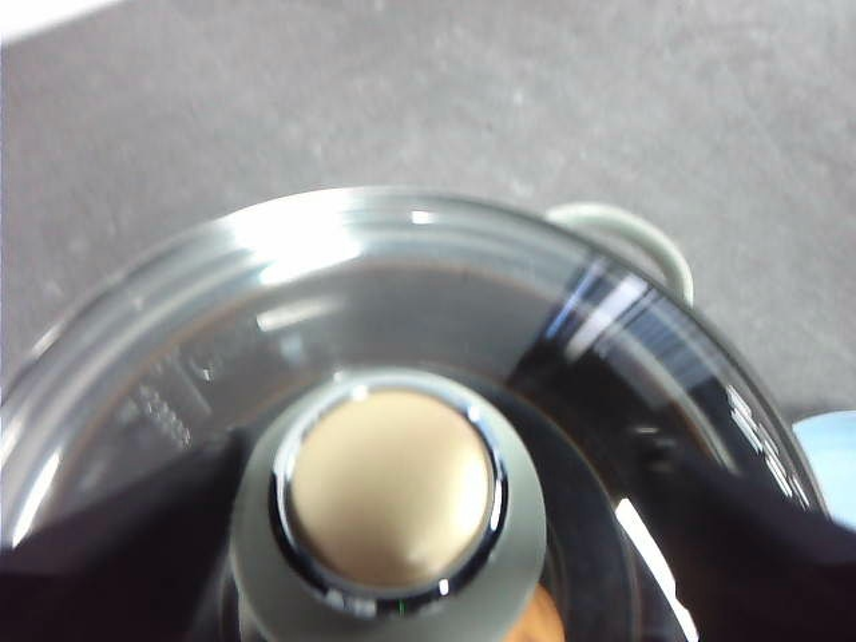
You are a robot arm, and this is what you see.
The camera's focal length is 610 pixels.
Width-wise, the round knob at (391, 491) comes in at 4.0 cm.
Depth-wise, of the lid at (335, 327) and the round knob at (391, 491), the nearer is the round knob.
